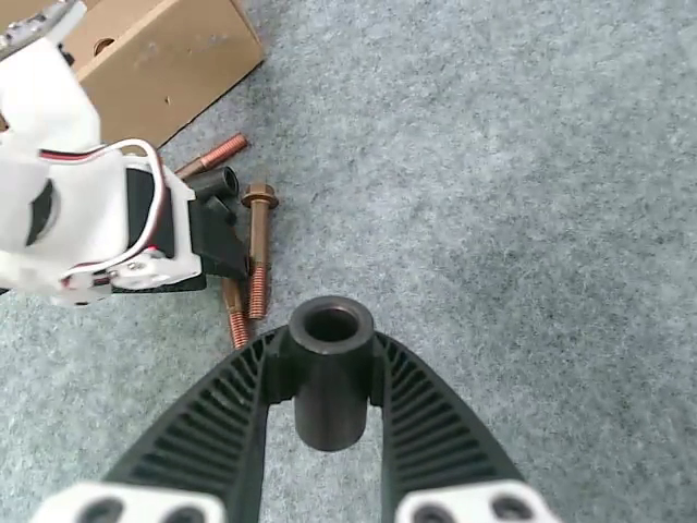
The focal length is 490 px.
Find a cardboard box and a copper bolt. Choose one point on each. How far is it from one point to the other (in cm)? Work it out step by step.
Cardboard box: pixel (178, 53), depth: about 28.7 cm
Copper bolt: pixel (259, 198), depth: about 27.1 cm
Difference across the image: about 10.0 cm
Depth difference = 28.7 - 27.1 = 1.6 cm
Total distance = sqrt(difference across the image^2 + depth difference^2) = sqrt(10.0^2 + 1.6^2) = 10.1 cm
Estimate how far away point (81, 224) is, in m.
0.161
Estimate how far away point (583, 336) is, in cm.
21.0
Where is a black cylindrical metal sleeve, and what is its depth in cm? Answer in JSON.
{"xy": [216, 182], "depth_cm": 28.1}
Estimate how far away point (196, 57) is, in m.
0.295
